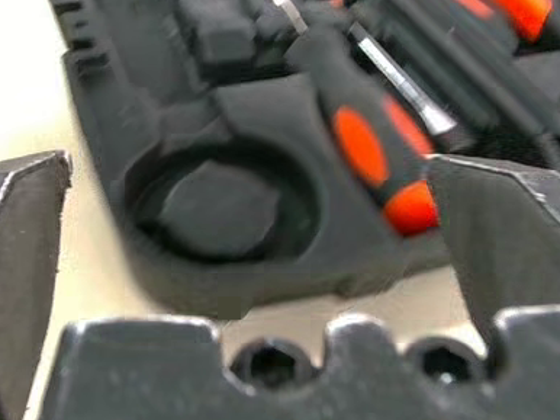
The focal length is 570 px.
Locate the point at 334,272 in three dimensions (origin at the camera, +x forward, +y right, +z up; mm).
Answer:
(148, 13, -15)

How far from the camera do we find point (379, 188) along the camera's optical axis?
17.6 cm

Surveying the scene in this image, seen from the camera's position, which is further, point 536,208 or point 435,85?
point 435,85

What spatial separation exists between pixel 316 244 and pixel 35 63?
0.149 metres

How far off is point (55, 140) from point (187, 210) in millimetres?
69

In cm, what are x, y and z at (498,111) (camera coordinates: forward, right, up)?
(19.5, 7.1, 3.3)

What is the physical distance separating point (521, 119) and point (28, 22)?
0.205 meters

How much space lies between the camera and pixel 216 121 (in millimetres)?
186

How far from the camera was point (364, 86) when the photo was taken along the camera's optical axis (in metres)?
0.197

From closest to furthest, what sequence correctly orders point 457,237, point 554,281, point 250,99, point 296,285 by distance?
point 554,281
point 457,237
point 296,285
point 250,99

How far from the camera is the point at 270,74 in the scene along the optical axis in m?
0.222

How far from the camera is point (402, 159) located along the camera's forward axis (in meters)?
0.178

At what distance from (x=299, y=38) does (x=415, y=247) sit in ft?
0.334

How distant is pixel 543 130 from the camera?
0.614ft

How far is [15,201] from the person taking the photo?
0.072m

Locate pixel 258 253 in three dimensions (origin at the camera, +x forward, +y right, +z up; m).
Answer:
(0.154, -0.006, -0.011)

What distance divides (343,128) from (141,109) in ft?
0.215

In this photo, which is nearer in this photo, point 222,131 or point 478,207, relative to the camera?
point 478,207

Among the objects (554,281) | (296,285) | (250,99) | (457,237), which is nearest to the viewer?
(554,281)

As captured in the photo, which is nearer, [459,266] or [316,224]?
[459,266]

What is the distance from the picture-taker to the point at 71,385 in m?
0.046

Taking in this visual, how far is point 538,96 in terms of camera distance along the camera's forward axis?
0.647ft
